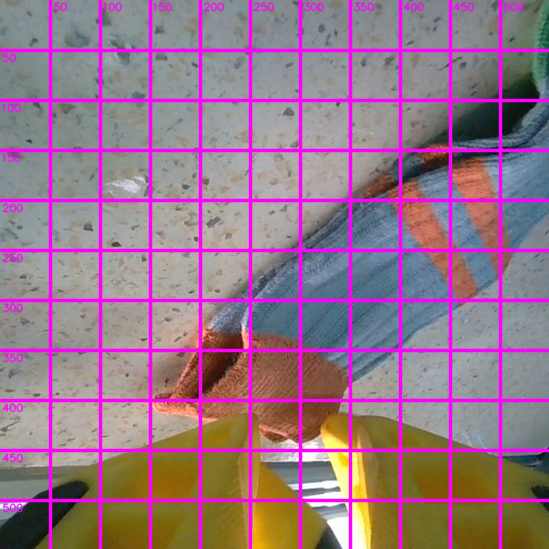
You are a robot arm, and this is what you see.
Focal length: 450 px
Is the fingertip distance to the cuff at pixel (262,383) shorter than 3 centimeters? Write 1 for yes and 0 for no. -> 0
